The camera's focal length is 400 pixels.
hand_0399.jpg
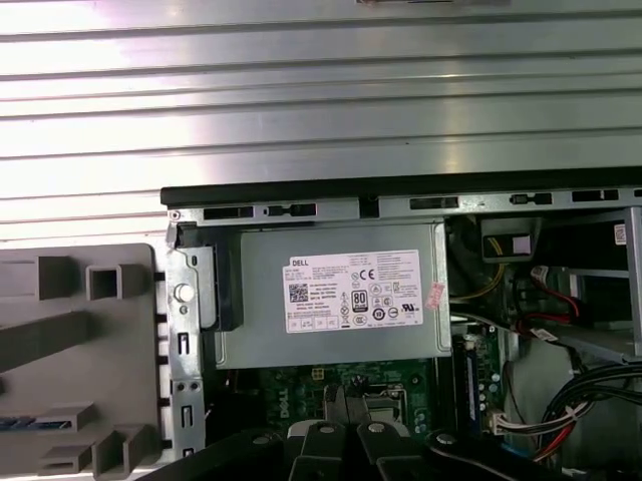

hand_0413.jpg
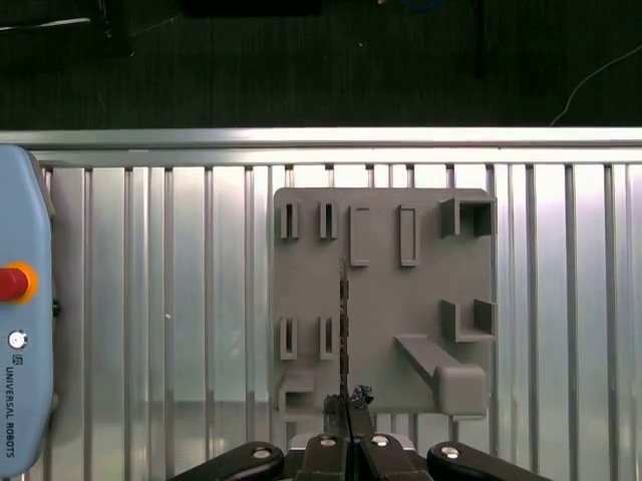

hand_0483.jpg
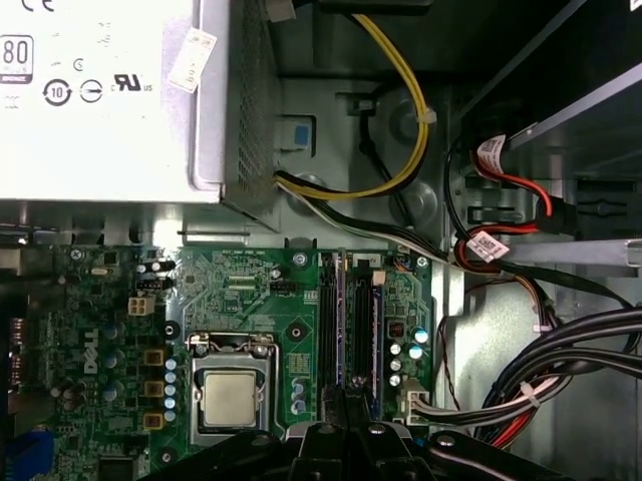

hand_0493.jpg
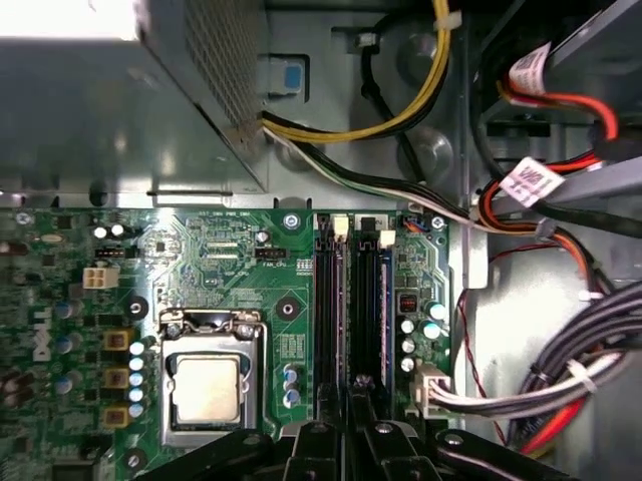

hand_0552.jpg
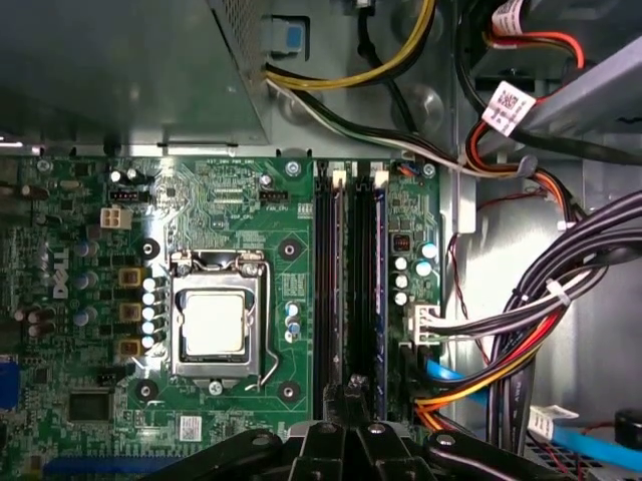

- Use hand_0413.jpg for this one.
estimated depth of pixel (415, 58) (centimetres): 121.1
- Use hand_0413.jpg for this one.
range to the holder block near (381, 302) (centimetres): 38.0
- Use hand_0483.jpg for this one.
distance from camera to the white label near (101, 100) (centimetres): 9.6
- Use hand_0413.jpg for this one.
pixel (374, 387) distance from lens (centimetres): 38.2
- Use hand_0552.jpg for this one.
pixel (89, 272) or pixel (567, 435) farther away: pixel (89, 272)
